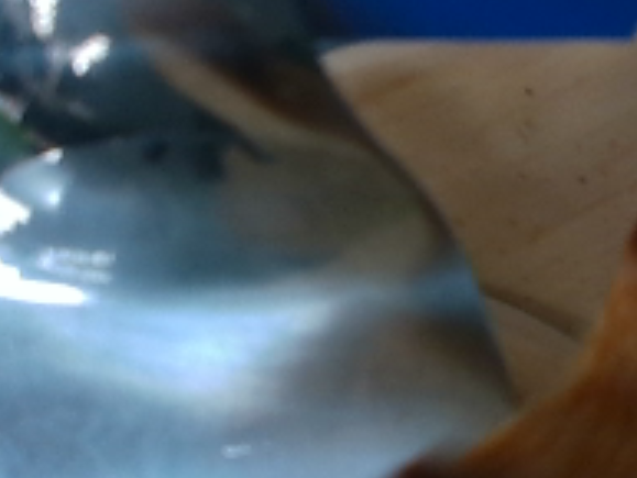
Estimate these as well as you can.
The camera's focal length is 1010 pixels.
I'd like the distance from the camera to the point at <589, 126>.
About 0.147 m
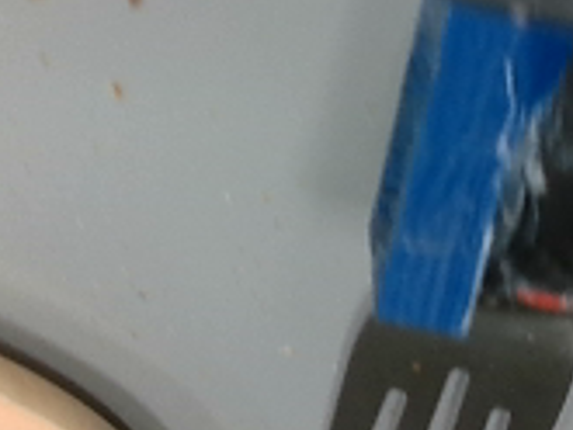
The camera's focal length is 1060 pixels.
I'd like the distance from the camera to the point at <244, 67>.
About 0.173 m
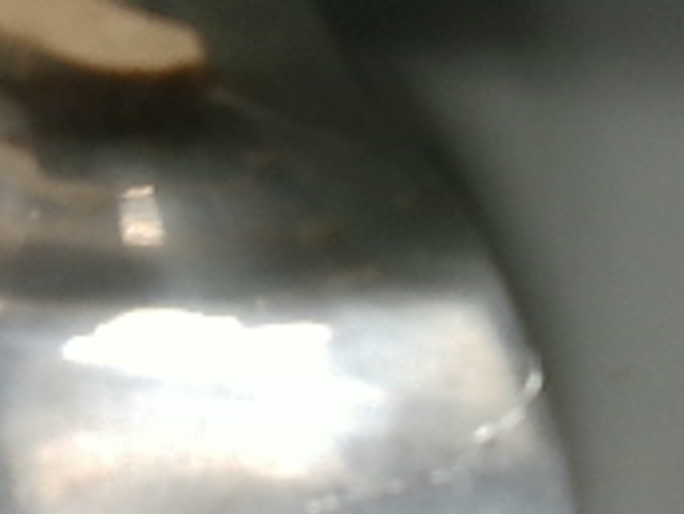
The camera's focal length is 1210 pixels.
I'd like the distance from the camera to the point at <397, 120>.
About 0.083 m
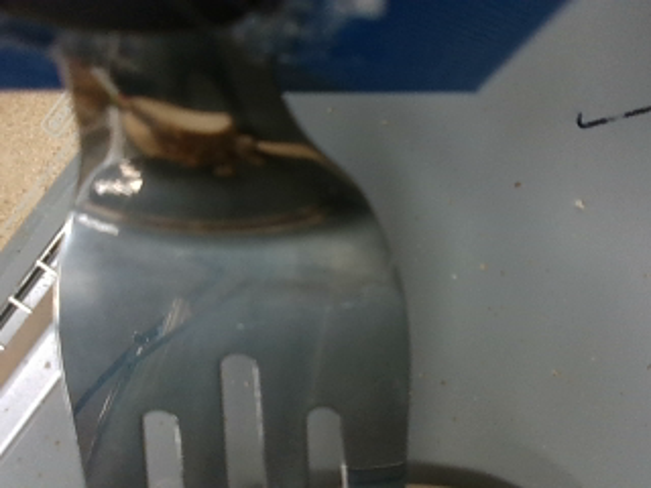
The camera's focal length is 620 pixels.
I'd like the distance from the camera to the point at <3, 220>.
About 0.361 m
